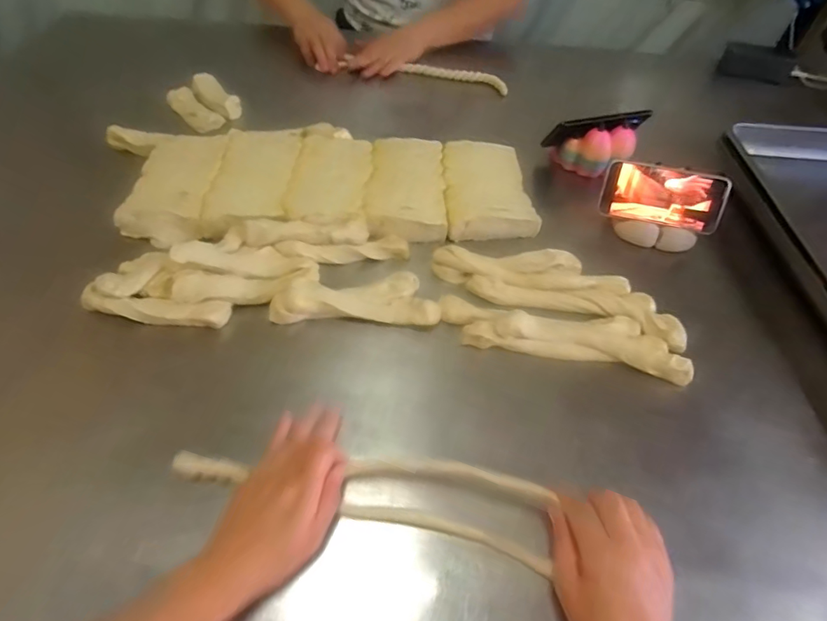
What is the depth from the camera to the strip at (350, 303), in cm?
55.2
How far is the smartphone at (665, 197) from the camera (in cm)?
64.3
